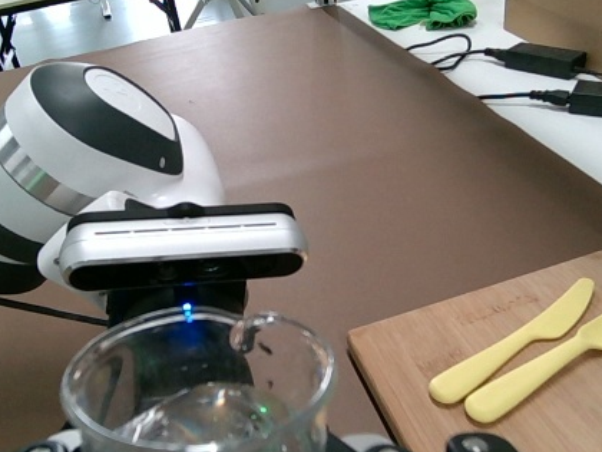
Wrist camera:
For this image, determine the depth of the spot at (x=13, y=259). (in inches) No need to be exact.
14 in.
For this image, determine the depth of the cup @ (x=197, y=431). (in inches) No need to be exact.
5 in.
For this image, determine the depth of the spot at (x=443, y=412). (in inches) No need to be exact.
15 in.
